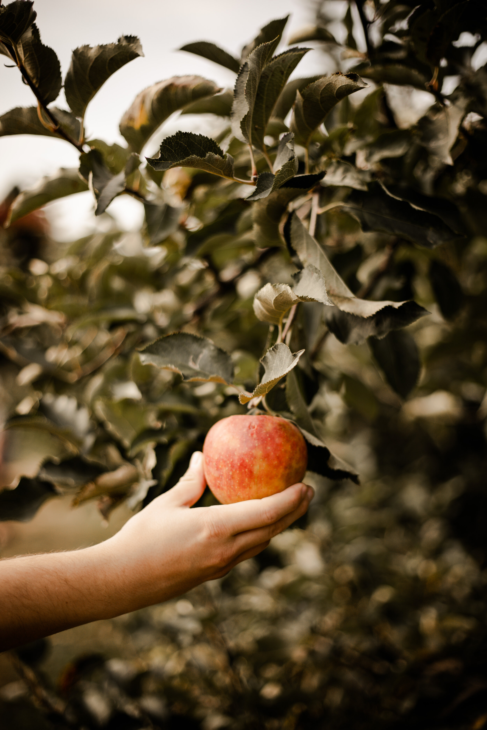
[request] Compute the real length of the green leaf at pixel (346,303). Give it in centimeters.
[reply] 10.7
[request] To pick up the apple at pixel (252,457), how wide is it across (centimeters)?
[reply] 7.6
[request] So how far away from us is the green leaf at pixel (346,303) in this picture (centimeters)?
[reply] 35.9
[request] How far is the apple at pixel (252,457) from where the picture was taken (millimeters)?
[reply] 348
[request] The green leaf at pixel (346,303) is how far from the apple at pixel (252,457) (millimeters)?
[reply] 132
